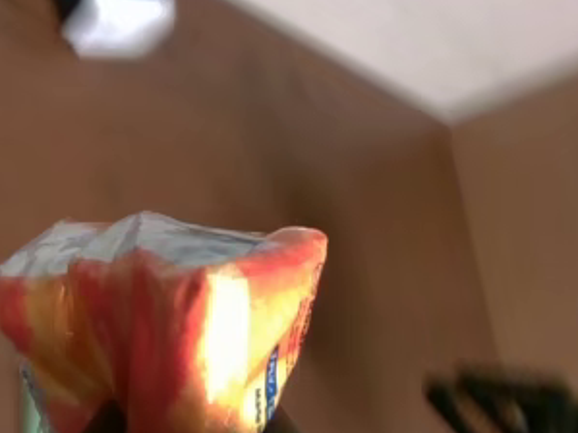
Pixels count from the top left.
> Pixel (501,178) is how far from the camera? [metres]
about 1.115 m
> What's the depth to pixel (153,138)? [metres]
about 0.566 m
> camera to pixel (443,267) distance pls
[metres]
about 0.999 m
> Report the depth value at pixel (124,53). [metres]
about 0.565 m
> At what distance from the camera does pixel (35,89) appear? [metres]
about 0.473 m
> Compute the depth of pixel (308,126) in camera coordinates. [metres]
about 0.795 m
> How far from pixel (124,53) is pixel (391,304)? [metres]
about 0.474 m
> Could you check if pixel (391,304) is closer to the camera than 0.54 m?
nope
